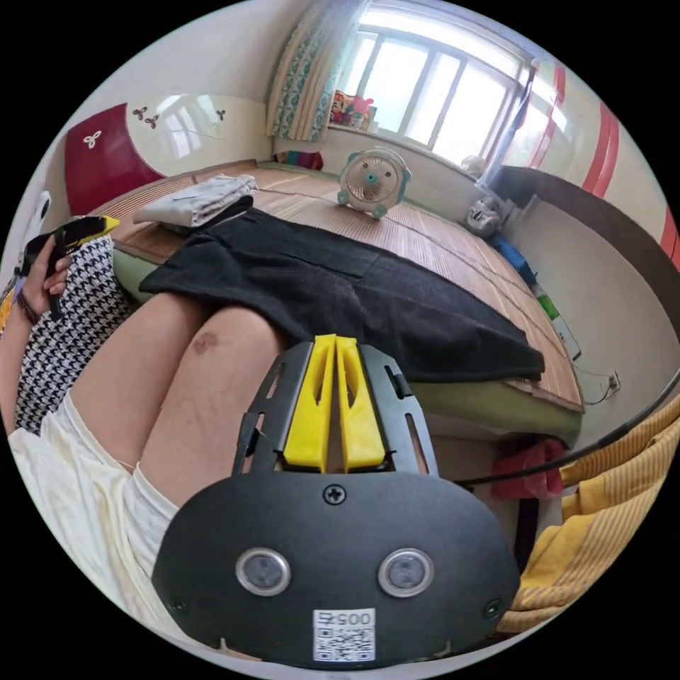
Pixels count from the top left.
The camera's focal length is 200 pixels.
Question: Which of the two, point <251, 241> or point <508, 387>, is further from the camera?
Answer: It would be point <251, 241>.

